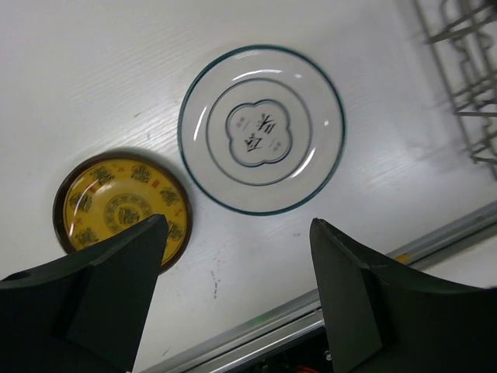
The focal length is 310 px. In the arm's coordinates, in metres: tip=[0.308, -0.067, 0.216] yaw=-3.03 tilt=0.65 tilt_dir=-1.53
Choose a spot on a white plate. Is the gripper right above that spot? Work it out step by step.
White plate: at (261, 128)
Going straight down, the gripper lands at: (234, 163)
Gap right in the image ≈ 0.031 m
Gap up in the image ≈ 0.039 m
Image right, in the arm's axes = (cos(yaw), sin(yaw)) = (cos(-3.03), sin(-3.03)) = (-0.994, -0.111)
Image up, in the arm's axes = (-sin(yaw), cos(yaw)) = (0.111, -0.994)
Move = gap right × image right + gap up × image up = 0.031 × (-0.994, -0.111) + 0.039 × (0.111, -0.994) = (-0.026, -0.042) m
Target = tip + move = (0.308, -0.067) + (-0.026, -0.042) = (0.282, -0.109) m
Distance to move = √((-0.026)² + (-0.042)²) = 0.049 m
Lined up (within 0.02 m)? 0.049 ≥ 0.02, so no
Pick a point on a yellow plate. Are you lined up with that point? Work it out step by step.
Yellow plate: at (116, 188)
Going straight down, the gripper lands at: (234, 163)
Gap right in the image ≈ -0.131 m
Gap up in the image ≈ -0.028 m
Image right, in the arm's axes = (cos(yaw), sin(yaw)) = (cos(-3.03), sin(-3.03)) = (-0.994, -0.111)
Image up, in the arm's axes = (-sin(yaw), cos(yaw)) = (0.111, -0.994)
Move = gap right × image right + gap up × image up = -0.131 × (-0.994, -0.111) + (-0.028) × (0.111, -0.994) = (0.127, 0.042) m
Target = tip + move = (0.308, -0.067) + (0.127, 0.042) = (0.435, -0.025) m
Distance to move = √(0.127² + 0.042²) = 0.134 m
Lined up (within 0.02 m)? 0.134 ≥ 0.02, so no
